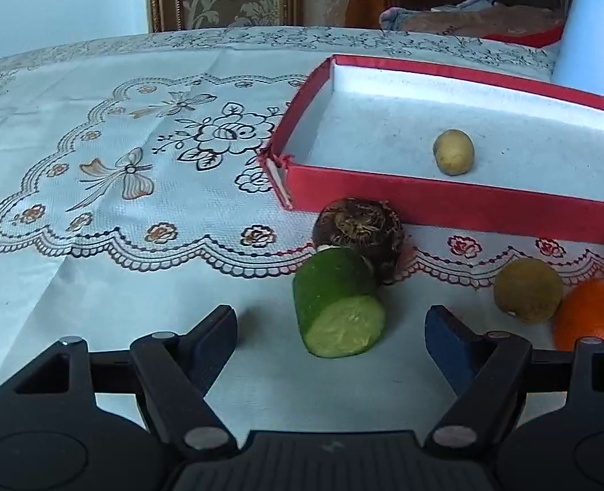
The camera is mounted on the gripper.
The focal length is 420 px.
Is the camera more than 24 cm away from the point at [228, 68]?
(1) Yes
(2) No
1
